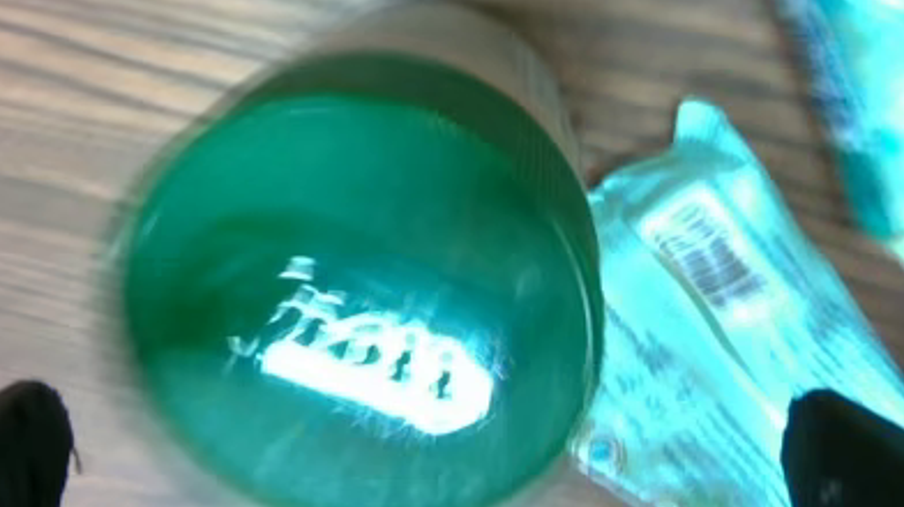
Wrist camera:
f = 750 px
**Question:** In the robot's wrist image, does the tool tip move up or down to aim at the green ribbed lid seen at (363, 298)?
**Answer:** Up

